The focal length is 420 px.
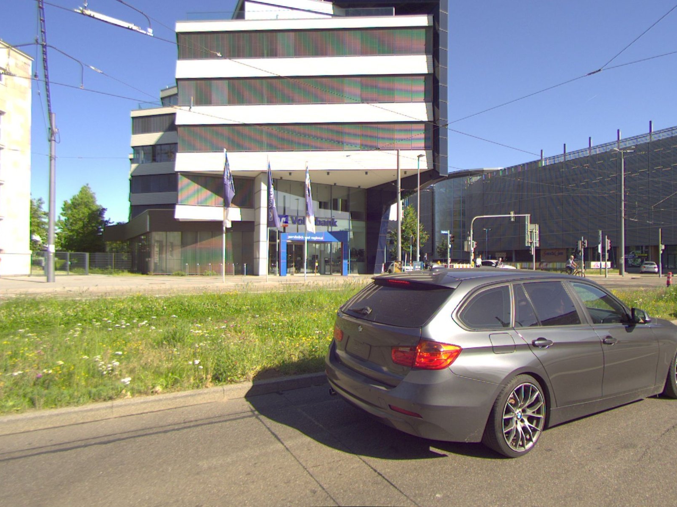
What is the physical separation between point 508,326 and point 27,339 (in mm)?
7606

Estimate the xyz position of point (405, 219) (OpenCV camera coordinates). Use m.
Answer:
(7.14, -3.46, 43.77)

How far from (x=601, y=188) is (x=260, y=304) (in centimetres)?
8480

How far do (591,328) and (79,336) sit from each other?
763 centimetres

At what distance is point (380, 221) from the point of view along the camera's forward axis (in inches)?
1552

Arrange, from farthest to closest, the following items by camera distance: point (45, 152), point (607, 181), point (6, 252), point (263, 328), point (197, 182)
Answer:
1. point (607, 181)
2. point (197, 182)
3. point (6, 252)
4. point (45, 152)
5. point (263, 328)

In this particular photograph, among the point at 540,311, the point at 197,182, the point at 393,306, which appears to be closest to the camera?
the point at 393,306

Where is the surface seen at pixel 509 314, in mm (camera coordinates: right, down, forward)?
(1377, 475, 3278)

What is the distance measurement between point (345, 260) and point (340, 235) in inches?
88.6

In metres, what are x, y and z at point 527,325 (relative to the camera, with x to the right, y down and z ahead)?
(1.74, 0.63, 3.72)

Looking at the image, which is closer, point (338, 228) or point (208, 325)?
point (208, 325)

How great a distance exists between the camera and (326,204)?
40224mm

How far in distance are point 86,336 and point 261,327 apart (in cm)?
286

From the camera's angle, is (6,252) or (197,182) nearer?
(6,252)

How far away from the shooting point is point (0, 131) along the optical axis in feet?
98.0

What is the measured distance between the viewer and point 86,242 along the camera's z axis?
235 feet

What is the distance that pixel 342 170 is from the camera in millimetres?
34458

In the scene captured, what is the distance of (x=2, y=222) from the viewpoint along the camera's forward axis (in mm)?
29782

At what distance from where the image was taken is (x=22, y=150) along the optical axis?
3129 centimetres

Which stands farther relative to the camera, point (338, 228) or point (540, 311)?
point (338, 228)

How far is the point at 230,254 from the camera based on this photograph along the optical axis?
37.2m

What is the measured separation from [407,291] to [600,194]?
89.1 meters

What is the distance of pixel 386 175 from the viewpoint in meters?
36.5
